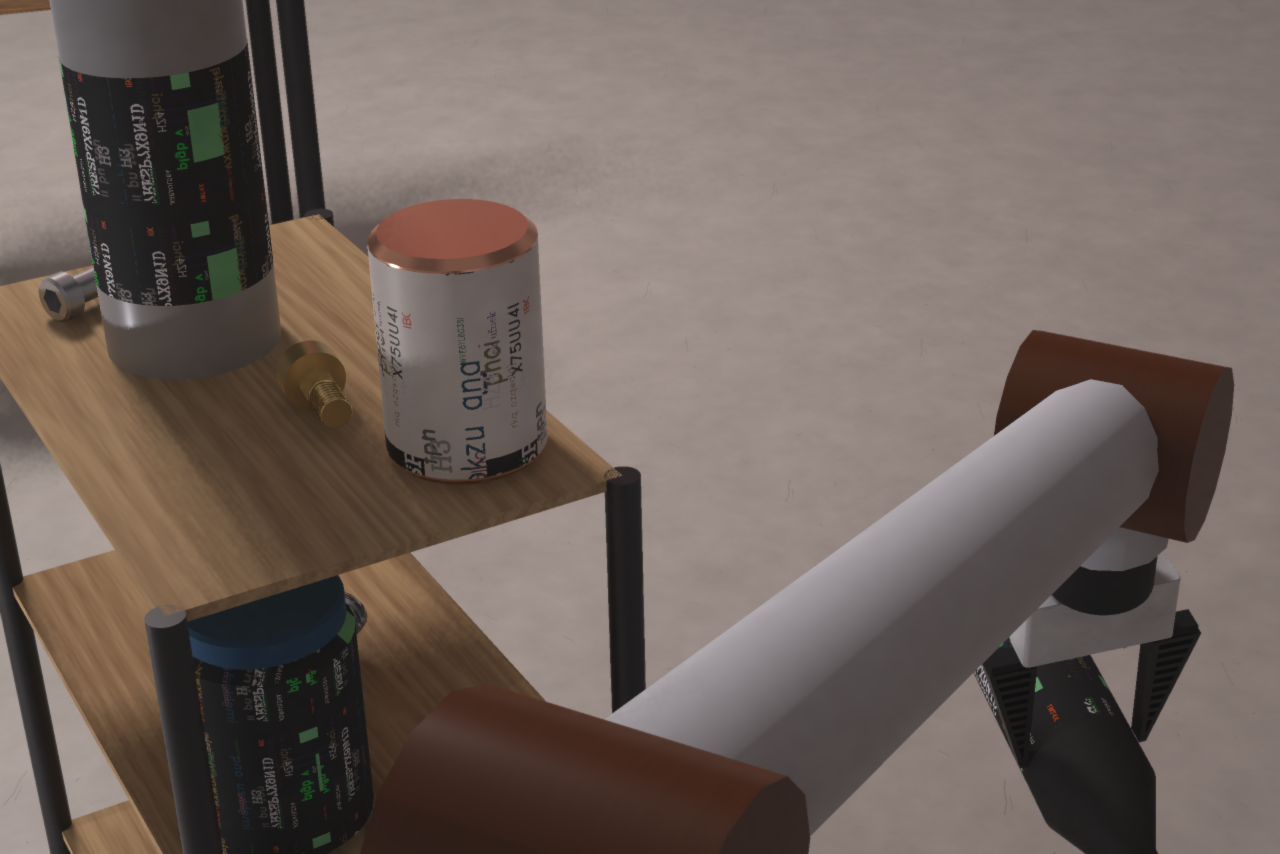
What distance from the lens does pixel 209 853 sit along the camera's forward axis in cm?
86.3

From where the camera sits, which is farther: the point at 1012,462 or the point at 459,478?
the point at 1012,462

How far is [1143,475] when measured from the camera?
3.453 ft

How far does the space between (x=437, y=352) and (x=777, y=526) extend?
1.08 m

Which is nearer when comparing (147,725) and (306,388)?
(306,388)

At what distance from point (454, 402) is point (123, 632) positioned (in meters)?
0.35

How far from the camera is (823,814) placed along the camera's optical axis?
712 mm

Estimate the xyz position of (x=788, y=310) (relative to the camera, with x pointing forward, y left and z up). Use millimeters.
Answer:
(2325, -172, 135)

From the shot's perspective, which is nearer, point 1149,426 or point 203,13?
point 203,13

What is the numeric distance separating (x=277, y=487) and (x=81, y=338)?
0.20 meters

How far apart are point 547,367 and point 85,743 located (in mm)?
745

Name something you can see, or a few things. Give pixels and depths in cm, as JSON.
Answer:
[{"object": "can", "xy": [459, 339], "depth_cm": 86.0}]

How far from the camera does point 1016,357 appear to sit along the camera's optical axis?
1.12 m

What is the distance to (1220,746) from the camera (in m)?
1.60

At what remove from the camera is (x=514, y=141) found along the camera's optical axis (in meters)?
2.82

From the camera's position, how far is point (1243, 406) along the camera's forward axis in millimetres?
2100

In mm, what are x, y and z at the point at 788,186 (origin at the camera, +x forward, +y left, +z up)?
(2657, -196, 317)

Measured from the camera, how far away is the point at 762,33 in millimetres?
3227
